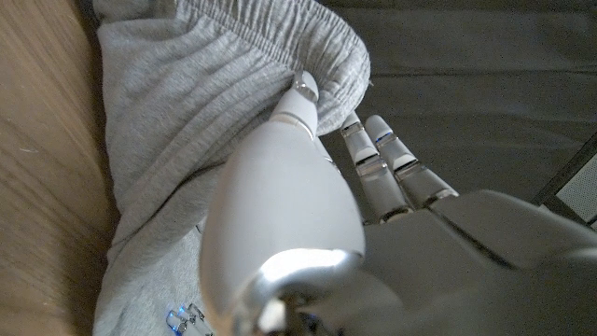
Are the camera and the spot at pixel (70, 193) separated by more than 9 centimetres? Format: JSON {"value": true}
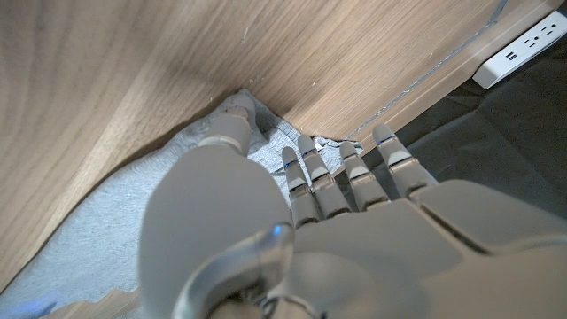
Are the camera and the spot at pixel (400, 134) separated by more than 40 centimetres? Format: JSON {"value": true}
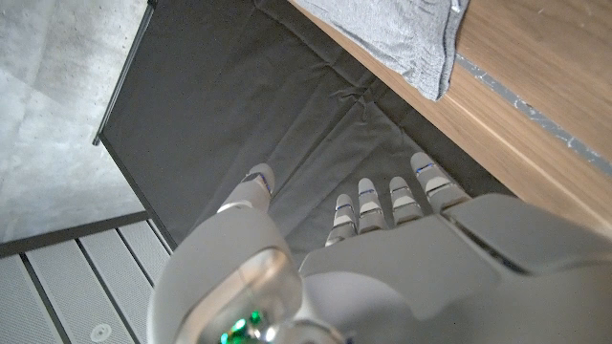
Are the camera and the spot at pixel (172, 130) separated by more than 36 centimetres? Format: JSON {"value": true}
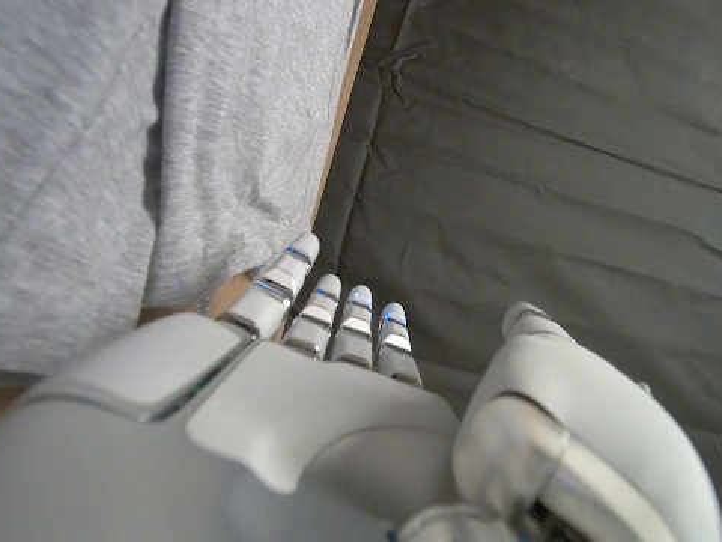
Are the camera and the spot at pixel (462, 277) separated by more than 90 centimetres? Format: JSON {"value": false}
